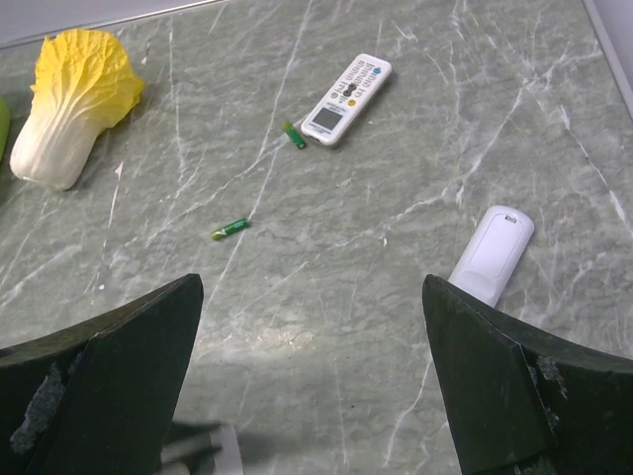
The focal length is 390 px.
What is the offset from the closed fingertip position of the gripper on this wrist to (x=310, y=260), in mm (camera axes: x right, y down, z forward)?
(-9, 8, 260)

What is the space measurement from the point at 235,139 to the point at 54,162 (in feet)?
0.722

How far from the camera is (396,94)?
1.540ft

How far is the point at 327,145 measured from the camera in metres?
0.442

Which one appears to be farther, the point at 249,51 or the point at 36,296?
the point at 249,51

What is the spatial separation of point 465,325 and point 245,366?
31.7cm

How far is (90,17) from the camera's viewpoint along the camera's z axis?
660mm

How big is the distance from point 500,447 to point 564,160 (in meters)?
0.394

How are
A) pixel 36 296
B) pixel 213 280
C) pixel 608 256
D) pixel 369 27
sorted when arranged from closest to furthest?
pixel 608 256 → pixel 213 280 → pixel 36 296 → pixel 369 27

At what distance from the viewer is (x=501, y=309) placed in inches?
13.88

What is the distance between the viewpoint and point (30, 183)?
54.0cm

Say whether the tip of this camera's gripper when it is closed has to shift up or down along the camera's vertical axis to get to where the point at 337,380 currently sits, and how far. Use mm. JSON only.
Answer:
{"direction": "down", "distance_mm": 115}

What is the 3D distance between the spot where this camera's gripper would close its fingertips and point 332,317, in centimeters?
24.1

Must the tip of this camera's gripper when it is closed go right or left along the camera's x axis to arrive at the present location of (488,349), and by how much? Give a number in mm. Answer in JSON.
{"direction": "right", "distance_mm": 43}

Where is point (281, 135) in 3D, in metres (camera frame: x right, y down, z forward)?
(-0.053, -0.124, 0.481)

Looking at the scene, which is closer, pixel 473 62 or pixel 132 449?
pixel 132 449

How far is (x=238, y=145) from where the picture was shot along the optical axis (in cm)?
48.8

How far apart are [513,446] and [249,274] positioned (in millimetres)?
360

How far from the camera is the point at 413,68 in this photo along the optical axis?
47.9cm

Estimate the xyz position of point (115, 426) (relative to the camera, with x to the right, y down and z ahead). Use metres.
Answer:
(-0.048, 0.044, 0.089)

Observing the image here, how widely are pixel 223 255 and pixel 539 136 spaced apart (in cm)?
36.6

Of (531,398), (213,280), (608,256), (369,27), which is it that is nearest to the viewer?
(531,398)

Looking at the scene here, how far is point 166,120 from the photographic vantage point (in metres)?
0.532

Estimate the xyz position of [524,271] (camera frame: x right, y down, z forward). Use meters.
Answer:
(0.188, 0.034, 0.361)

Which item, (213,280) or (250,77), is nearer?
(213,280)

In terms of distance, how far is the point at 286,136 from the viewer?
0.479 meters

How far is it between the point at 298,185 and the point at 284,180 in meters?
0.019
